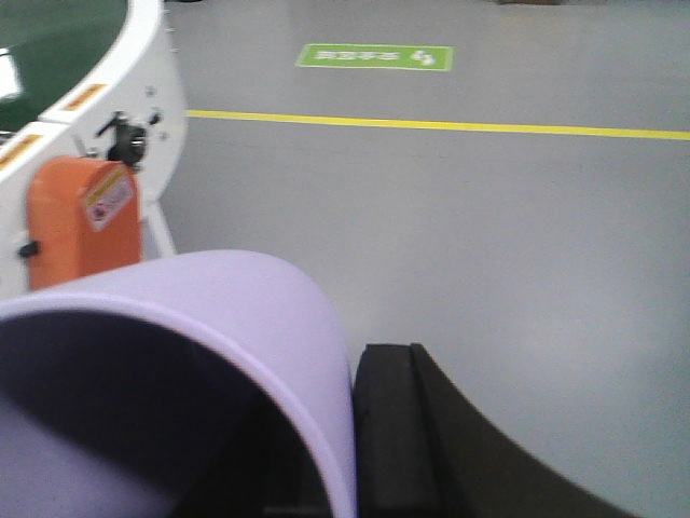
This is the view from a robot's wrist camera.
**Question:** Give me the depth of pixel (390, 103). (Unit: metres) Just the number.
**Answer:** 2.41

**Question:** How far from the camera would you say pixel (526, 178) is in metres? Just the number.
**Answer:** 1.95

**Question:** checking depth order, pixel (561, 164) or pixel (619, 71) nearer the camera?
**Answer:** pixel (561, 164)

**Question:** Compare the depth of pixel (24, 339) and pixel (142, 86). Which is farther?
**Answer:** pixel (142, 86)

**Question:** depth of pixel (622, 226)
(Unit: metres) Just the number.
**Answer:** 1.74

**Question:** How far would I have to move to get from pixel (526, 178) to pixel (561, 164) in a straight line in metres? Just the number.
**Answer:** 0.16

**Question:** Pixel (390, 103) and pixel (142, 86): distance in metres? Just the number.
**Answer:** 1.65

